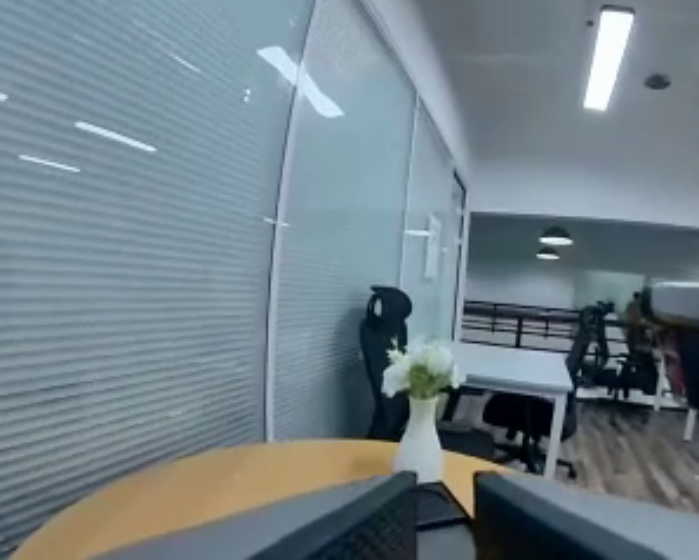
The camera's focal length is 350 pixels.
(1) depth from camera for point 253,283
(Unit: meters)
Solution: 1.04
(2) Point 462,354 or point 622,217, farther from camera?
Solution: point 622,217
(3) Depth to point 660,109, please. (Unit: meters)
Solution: 2.79
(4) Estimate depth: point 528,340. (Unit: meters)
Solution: 4.55
